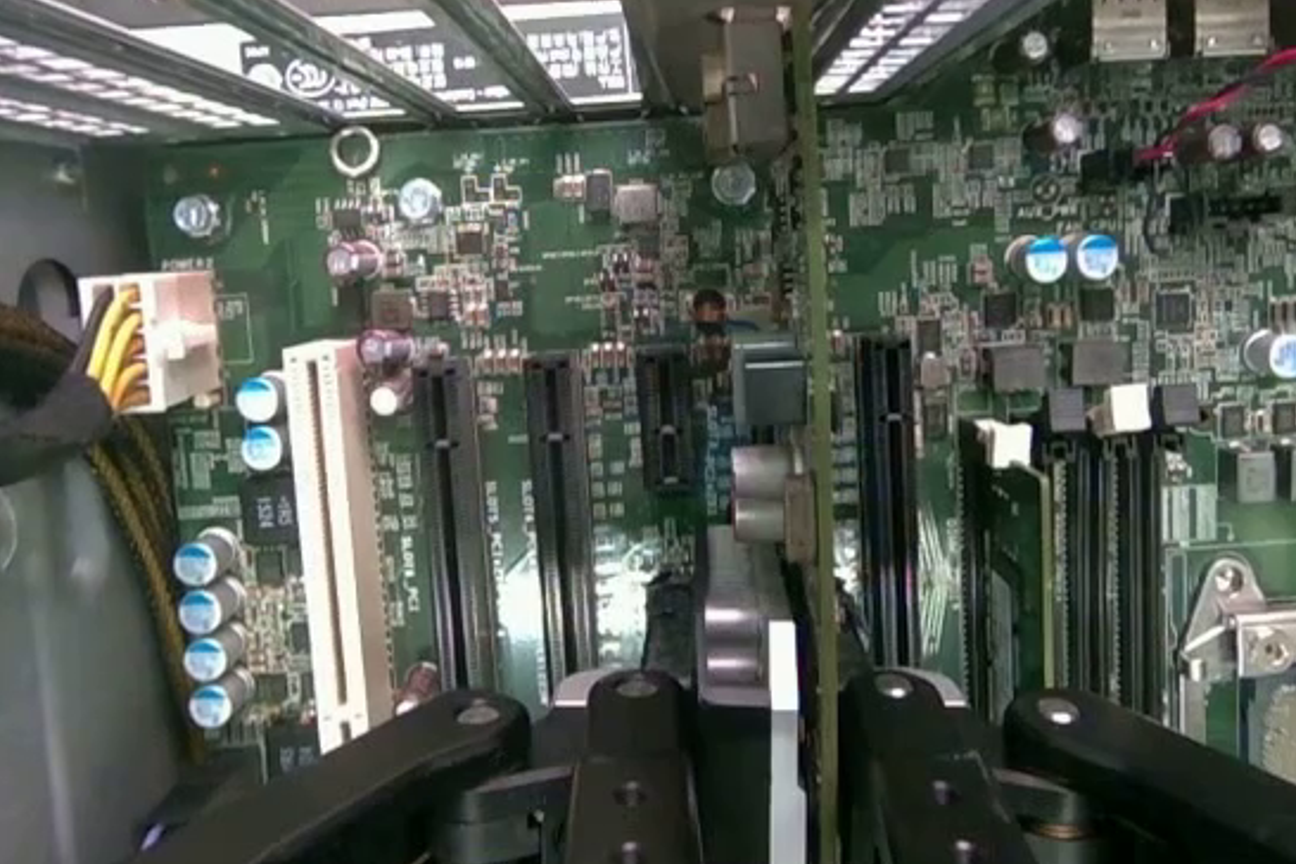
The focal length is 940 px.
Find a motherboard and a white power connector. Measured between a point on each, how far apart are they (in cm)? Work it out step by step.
Motherboard: pixel (1142, 404), depth ≈ 16.1 cm
White power connector: pixel (179, 309), depth ≈ 16.1 cm
Gap in the image plane ≈ 16.8 cm
Depth gap = 16.1 - 16.1 = 0.0 cm
Distance = √(gap in the image plane² + depth gap²) = √(16.8² + 0.0²) = 16.8 cm
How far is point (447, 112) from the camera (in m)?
0.16
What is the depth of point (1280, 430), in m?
0.18
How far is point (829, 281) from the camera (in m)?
0.18
